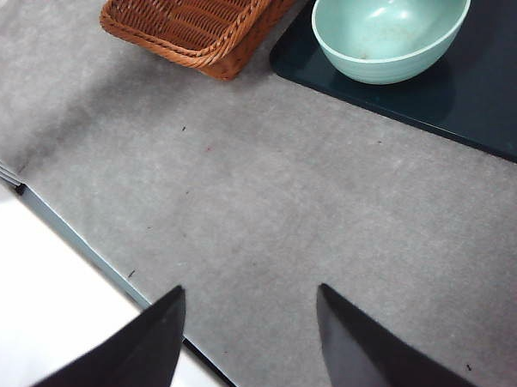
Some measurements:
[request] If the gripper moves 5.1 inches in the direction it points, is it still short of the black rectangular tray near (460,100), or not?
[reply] yes
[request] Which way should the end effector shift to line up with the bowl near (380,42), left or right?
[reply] Right, that's it.
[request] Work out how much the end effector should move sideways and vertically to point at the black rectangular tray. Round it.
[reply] Jog 7 inches right and 1 inch up.
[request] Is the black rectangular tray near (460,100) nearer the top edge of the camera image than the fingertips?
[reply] Yes.
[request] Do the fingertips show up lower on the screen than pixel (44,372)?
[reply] No.
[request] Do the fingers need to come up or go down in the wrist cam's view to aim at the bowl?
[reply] It has to go up to point at the bowl.
